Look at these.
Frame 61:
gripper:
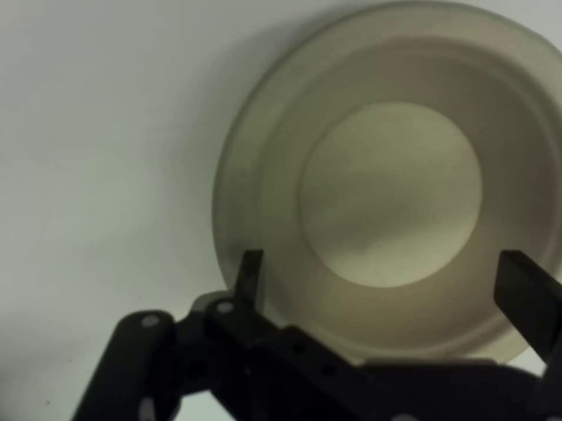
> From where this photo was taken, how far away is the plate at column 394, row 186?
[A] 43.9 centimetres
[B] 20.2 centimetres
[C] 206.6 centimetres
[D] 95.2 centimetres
B
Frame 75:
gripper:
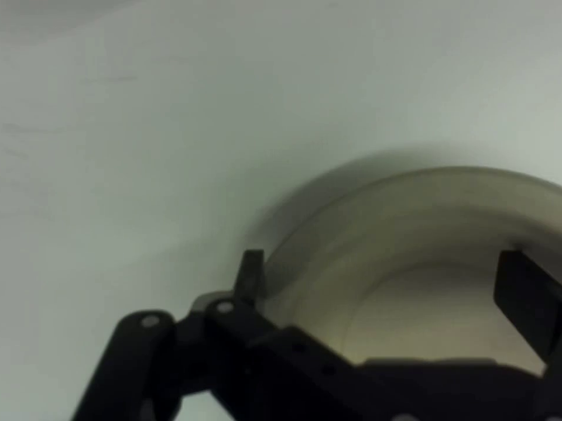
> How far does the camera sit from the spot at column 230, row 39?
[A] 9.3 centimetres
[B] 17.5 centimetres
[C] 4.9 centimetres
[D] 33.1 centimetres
B
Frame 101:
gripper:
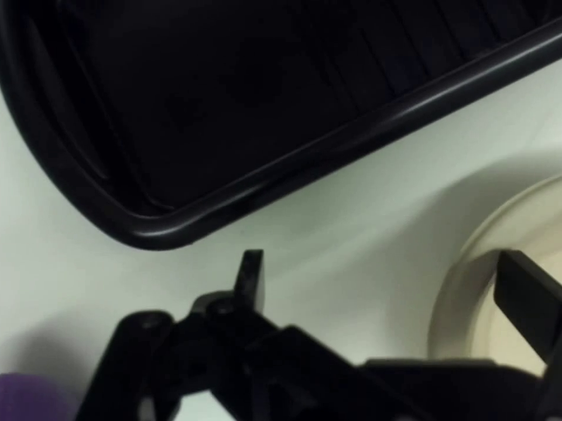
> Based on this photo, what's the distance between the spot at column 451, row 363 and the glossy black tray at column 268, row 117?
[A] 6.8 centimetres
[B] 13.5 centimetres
B
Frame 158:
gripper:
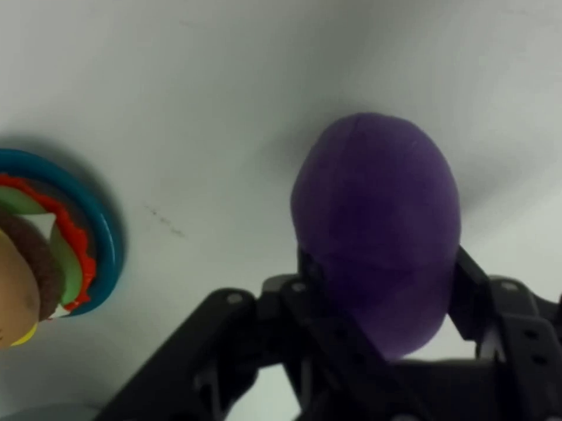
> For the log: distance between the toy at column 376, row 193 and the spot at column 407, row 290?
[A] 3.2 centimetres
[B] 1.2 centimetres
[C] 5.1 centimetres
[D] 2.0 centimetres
A
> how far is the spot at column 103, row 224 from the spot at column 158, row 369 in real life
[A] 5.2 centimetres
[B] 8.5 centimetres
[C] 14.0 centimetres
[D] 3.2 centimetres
C
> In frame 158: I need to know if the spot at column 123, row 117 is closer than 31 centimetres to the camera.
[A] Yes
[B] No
A
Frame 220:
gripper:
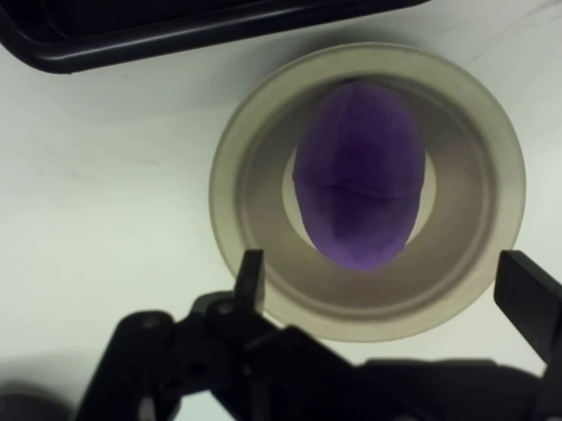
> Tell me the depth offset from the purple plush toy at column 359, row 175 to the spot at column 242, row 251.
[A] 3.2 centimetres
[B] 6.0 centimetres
B
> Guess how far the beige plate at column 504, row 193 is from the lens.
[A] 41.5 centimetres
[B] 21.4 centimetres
B
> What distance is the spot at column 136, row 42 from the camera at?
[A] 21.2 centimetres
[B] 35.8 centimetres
A
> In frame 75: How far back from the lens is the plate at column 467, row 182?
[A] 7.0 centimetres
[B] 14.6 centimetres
B
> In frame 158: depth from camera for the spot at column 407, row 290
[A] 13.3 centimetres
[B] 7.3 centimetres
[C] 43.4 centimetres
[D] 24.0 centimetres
A
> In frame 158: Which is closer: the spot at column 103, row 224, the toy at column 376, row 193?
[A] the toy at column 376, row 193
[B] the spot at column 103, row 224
A
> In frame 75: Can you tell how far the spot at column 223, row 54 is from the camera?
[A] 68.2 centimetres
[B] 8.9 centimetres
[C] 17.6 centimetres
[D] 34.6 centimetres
C
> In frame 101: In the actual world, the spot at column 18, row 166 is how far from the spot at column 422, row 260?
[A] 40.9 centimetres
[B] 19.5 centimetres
B
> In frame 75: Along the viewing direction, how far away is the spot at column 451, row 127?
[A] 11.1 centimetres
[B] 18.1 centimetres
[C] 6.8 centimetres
B
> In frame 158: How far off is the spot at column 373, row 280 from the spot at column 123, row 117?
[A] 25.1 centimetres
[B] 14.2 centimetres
B
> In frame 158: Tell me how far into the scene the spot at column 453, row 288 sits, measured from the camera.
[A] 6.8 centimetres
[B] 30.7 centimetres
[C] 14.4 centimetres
C
